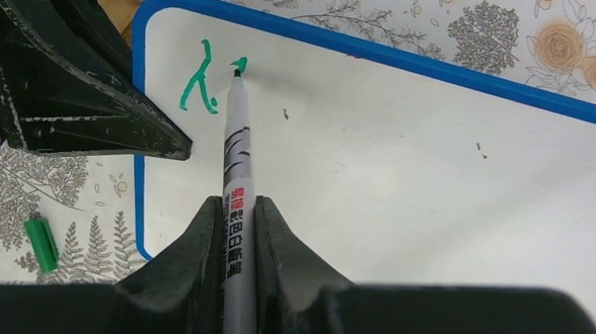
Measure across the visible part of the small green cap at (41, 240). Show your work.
Actual size ≈ 4.0 cm
Opposite edges: (34, 220), (52, 269)
Size in pixels = sqrt((52 - 34)^2 + (269 - 220)^2) = 52 px
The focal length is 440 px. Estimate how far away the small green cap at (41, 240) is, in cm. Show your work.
Depth = focal length * actual size / size in pixels = 440 * 4.0 / 52 = 33.8 cm
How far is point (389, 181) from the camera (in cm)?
20.9
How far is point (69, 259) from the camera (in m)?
0.33
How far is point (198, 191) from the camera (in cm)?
24.8
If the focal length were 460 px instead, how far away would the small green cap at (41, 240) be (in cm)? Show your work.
Depth = focal length * actual size / size in pixels = 460 * 4.0 / 52 = 35.4 cm
